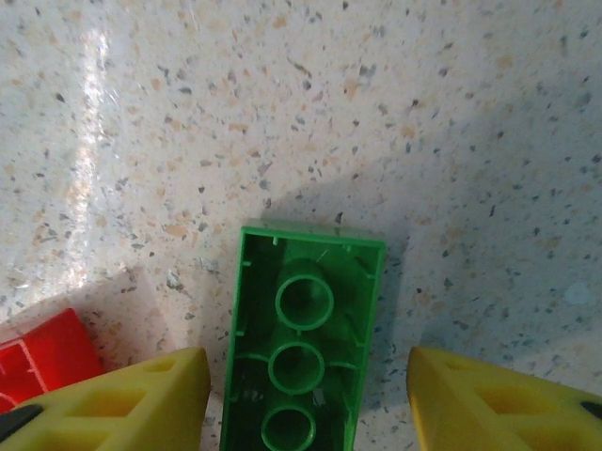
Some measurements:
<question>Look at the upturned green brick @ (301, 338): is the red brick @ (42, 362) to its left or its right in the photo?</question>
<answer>left</answer>
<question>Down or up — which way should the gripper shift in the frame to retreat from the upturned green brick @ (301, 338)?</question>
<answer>down</answer>
